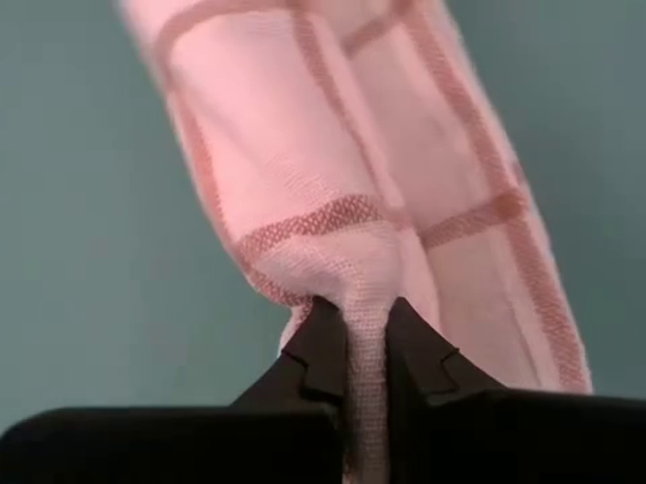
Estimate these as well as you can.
The surface at 376,93 and the towel at pixel 341,160 differ in depth, and the closer of them is the towel at pixel 341,160.
From the lens, the surface at 491,71 is about 16.5 cm away.
The estimated distance from the surface at 377,284 to the towel at pixel 341,160 is 3.5 cm.
The surface at 216,58 has a depth from the camera of 12.1 cm.
The distance between the lens and the surface at 392,327 is 8.8 cm.
The surface at 377,284 is at a depth of 9.2 cm.
The distance from the camera to the surface at 323,140 is 11.2 cm.
